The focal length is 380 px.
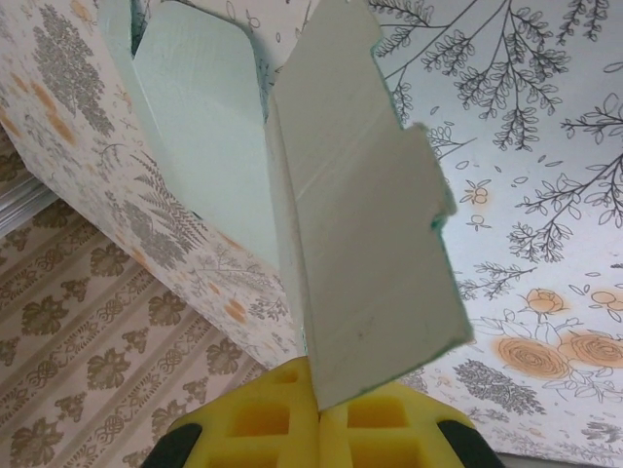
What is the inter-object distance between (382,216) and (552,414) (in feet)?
0.896

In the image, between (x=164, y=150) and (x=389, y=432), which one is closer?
(x=389, y=432)

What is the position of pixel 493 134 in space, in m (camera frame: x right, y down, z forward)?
(0.069, -0.039, 0.146)

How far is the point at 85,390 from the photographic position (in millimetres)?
624

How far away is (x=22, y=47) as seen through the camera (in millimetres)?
327

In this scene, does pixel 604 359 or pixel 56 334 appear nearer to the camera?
pixel 604 359

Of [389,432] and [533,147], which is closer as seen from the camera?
[389,432]

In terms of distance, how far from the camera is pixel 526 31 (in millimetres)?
118

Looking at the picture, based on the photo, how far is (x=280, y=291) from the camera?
37.8 cm

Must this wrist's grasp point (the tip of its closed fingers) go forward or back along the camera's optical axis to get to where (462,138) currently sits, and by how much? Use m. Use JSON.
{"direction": "forward", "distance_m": 0.062}

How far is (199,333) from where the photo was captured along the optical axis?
2.360 ft

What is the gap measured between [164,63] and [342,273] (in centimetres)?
21.4

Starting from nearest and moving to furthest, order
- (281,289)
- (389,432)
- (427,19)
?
(389,432) → (427,19) → (281,289)

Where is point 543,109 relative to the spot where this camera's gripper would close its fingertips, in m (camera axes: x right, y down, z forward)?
(0.078, -0.078, 0.037)

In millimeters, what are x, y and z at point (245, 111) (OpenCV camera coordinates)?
(-39, -69, 216)

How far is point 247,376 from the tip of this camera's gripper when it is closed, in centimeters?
68.1

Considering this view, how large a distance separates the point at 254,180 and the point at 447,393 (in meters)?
0.243

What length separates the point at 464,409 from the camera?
330mm

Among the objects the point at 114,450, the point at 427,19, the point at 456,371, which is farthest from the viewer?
the point at 114,450

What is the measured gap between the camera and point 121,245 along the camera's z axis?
639 mm

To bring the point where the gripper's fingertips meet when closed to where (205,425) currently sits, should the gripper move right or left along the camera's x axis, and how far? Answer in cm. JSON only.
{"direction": "left", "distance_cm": 1.9}

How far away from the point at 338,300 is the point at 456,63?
10.8 cm

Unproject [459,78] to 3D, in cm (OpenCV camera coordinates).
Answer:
(5.4, -5.7, 13.9)

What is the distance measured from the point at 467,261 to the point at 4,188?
0.771 meters

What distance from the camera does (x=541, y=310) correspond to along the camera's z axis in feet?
0.643

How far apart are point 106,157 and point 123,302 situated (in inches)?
15.26

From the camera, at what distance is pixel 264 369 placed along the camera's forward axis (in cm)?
73.5
